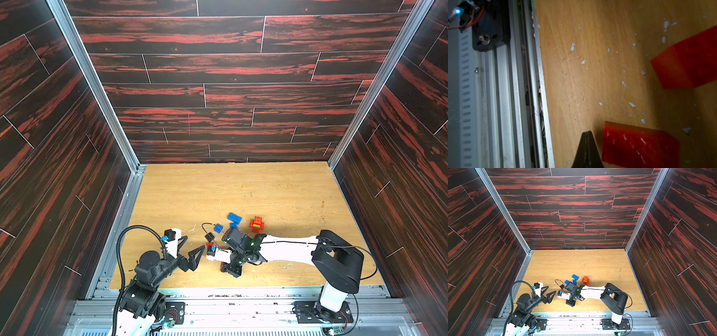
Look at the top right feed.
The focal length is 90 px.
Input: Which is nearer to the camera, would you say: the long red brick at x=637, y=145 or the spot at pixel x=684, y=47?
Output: the spot at pixel x=684, y=47
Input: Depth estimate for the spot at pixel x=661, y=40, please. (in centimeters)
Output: around 10.4 cm
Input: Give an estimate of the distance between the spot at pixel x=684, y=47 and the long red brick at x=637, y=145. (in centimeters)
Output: around 8.3 cm
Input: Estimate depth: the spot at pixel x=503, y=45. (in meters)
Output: around 0.160 m
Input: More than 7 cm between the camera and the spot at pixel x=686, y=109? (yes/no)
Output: yes
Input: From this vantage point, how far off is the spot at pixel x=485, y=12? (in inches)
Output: around 6.3 in
